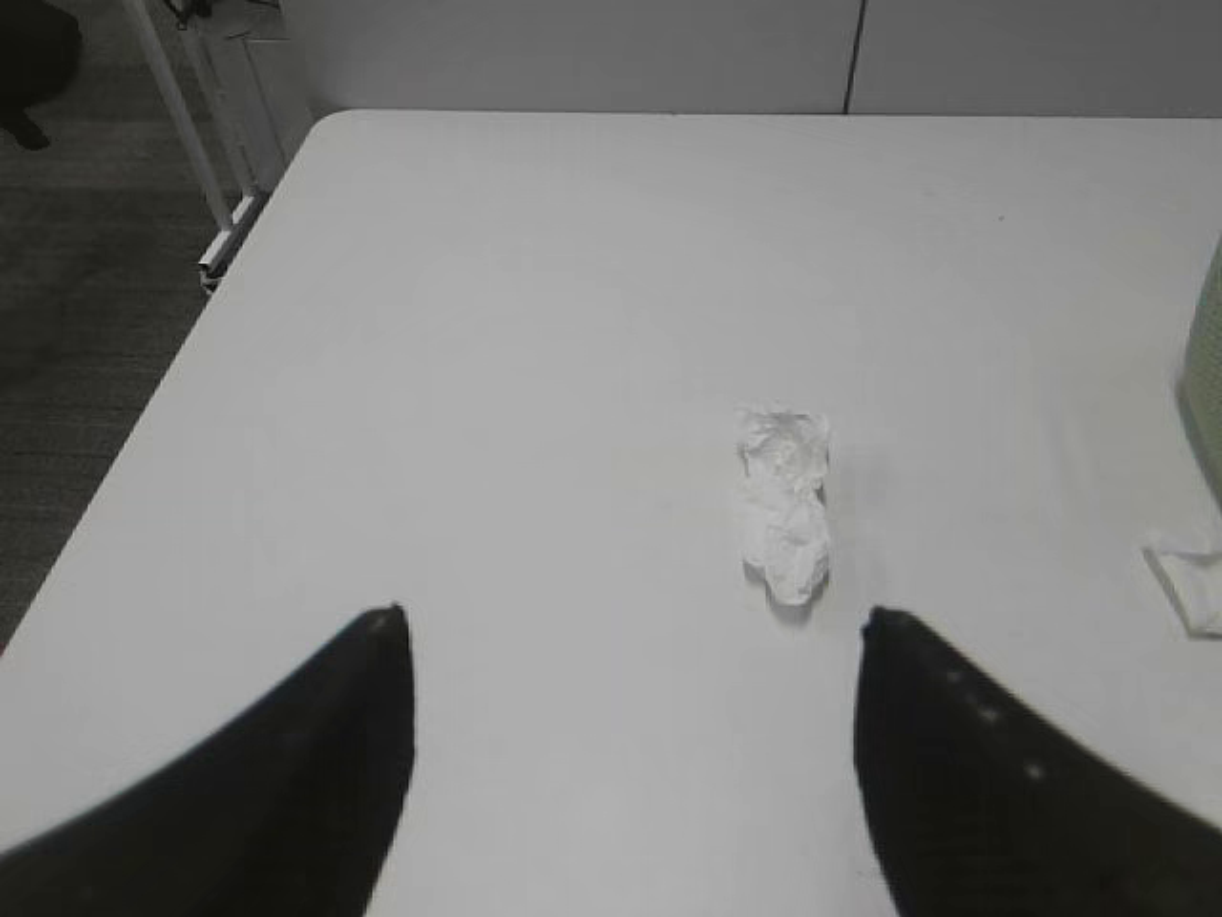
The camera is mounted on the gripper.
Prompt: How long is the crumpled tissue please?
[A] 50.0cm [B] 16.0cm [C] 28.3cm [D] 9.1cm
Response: [D] 9.1cm

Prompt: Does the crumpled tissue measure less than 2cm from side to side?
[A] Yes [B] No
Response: [B] No

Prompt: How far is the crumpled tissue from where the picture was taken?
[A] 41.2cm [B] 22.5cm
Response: [A] 41.2cm

